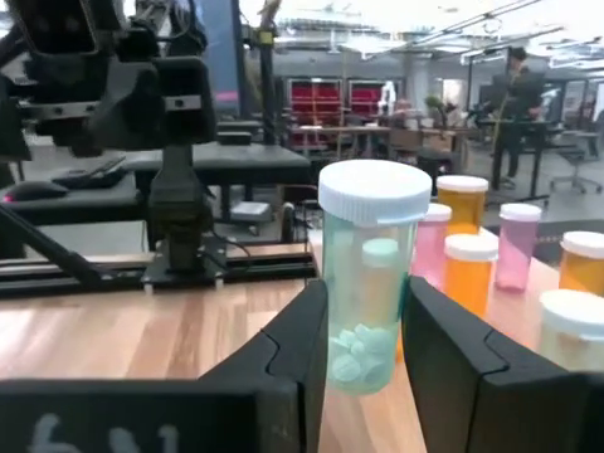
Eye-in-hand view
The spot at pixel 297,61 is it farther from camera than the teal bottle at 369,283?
Yes.

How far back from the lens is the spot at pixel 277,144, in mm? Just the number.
1443

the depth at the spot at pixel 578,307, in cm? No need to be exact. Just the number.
15

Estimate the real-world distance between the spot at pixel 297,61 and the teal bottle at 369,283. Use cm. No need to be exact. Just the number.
562

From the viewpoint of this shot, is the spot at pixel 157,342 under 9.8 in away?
No.

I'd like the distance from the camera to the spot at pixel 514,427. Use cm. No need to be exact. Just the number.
5

